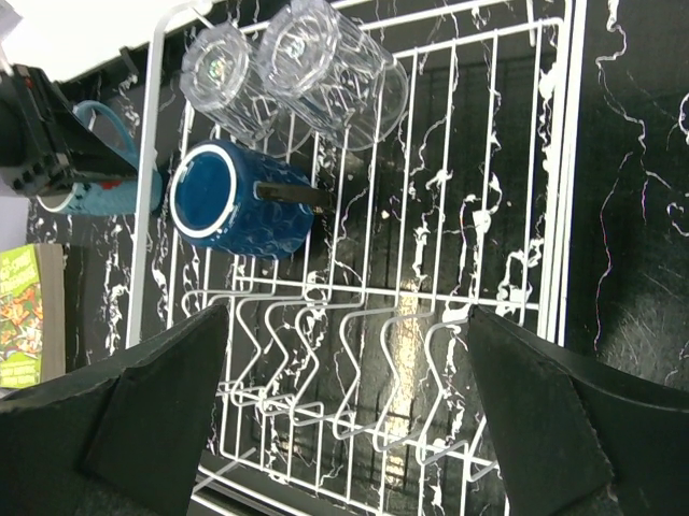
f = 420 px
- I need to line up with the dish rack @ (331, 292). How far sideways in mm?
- left 13 mm
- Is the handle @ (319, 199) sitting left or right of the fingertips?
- left
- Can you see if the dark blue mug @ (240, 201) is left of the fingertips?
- yes
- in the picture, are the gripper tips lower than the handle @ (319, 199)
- yes
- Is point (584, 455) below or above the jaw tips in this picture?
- below
